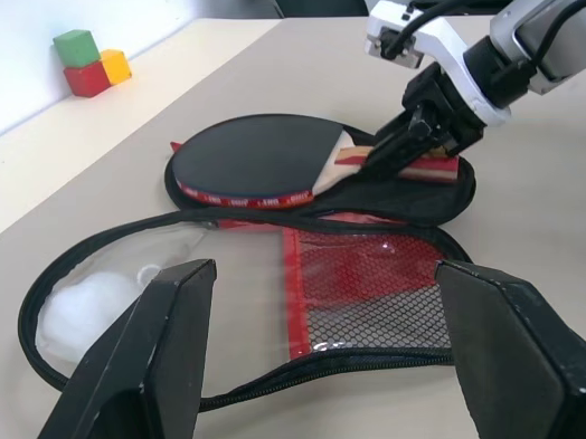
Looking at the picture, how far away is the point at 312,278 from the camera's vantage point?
0.303 meters

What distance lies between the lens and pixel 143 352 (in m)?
0.062

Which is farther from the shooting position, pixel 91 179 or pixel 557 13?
pixel 91 179

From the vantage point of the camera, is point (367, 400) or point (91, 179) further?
point (91, 179)

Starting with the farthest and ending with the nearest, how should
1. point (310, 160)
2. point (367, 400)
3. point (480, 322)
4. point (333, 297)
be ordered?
point (310, 160) > point (333, 297) > point (367, 400) > point (480, 322)

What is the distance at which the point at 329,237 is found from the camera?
0.337m

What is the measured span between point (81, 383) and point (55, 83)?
2.473 feet

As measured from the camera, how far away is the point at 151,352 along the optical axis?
6.2 centimetres

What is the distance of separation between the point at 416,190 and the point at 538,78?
0.372 feet

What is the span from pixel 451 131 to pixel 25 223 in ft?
1.283

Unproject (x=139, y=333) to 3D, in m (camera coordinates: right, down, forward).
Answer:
(-0.023, 0.017, 0.066)

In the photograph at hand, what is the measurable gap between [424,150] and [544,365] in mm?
295

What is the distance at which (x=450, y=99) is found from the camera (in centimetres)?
31.4

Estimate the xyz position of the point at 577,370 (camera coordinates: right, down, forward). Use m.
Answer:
(0.040, 0.021, 0.060)

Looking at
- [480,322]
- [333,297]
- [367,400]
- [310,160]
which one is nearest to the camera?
[480,322]

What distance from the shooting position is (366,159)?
1.222 feet

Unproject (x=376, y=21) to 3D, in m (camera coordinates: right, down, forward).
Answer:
(0.057, -0.137, 0.311)

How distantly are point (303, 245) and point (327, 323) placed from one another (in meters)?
0.079

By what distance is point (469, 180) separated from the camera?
0.350 m

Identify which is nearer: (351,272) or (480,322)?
(480,322)

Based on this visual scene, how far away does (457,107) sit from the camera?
313 millimetres

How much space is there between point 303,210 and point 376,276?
3.62 inches

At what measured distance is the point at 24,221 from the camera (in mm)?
426
